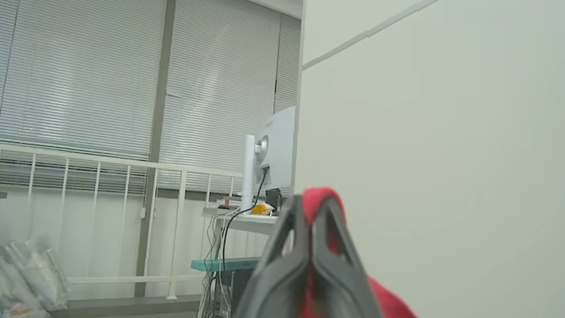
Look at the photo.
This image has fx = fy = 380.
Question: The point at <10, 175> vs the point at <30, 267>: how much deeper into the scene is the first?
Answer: Around 0.33 m.

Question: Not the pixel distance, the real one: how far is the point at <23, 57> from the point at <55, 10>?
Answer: Around 0.32 m.

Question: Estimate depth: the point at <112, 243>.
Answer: Around 2.16 m.

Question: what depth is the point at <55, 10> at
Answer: Around 2.22 m.

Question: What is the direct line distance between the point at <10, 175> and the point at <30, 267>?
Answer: Around 0.58 m.

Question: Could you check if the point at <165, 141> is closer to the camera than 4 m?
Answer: Yes.

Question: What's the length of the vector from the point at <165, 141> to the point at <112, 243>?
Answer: Around 0.66 m.

